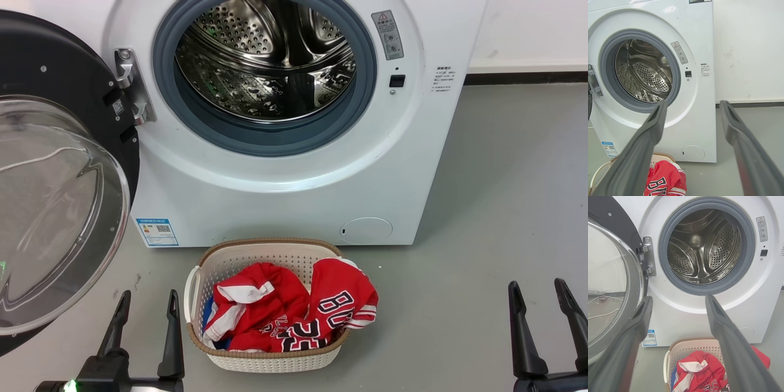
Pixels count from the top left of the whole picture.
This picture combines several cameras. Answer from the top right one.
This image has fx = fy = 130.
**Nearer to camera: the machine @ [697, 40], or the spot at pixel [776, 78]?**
machine @ [697, 40]

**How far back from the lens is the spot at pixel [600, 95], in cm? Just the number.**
60.4

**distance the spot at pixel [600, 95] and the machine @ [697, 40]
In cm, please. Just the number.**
48.6

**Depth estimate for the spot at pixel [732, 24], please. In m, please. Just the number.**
0.890

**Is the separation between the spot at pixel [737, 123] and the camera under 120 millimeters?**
yes

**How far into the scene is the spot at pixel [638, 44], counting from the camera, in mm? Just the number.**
863

